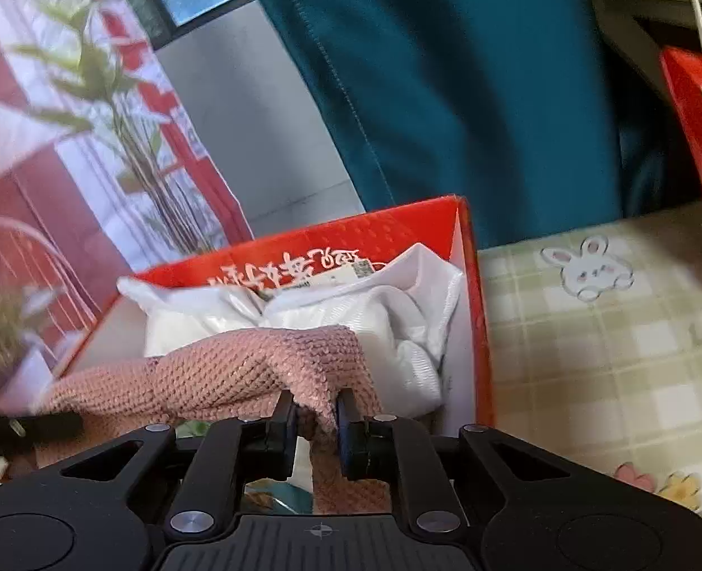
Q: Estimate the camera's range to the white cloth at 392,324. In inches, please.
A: 8.8in
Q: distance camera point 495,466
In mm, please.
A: 70mm
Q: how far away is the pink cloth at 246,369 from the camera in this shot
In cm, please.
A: 13.5cm
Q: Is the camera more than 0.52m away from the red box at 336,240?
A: No
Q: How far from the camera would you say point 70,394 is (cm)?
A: 15.6cm
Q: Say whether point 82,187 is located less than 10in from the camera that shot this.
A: No
